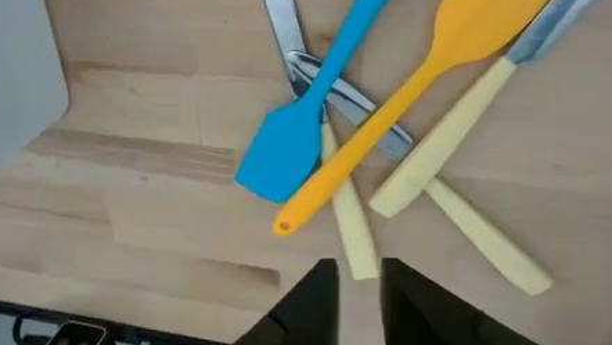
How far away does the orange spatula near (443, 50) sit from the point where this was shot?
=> Around 23.4 cm
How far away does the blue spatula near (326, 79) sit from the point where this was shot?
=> Around 24.8 cm
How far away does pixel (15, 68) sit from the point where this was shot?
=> Around 24.7 cm
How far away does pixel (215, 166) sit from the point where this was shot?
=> Around 29.8 cm
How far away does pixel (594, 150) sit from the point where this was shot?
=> Around 25.1 cm
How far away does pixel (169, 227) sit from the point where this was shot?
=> Around 33.2 cm
